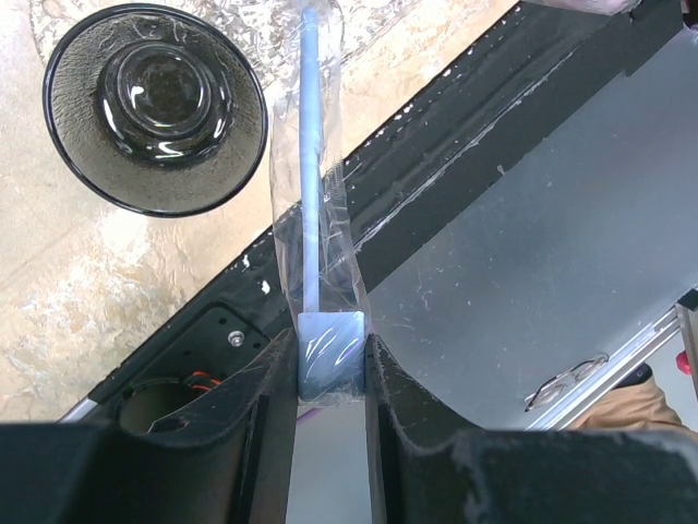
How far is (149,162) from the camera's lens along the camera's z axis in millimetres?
216

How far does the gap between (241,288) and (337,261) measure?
21.5 cm

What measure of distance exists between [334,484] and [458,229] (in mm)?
344

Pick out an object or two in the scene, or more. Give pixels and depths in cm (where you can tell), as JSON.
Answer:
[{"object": "clear-wrapped toothbrush", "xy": [313, 164]}, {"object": "smoky cup", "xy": [154, 104], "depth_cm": 25.4}]

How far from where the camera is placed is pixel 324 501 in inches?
20.64

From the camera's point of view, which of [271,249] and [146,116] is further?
[271,249]

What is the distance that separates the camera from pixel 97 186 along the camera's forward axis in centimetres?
17.0

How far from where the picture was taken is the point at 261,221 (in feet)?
1.074

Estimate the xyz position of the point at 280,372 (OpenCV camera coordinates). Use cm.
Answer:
(-1.8, 2.5, 9.9)

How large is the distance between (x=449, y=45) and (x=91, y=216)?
0.283 m

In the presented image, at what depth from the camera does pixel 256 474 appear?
7.3 cm

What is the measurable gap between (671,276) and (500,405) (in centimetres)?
29.5

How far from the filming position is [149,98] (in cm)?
25.2

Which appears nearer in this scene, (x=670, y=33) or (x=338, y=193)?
(x=338, y=193)

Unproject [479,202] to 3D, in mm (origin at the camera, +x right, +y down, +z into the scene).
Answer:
(113, -58, 389)

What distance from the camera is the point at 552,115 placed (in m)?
0.374

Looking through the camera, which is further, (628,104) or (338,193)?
(628,104)

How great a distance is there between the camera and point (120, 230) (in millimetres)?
292
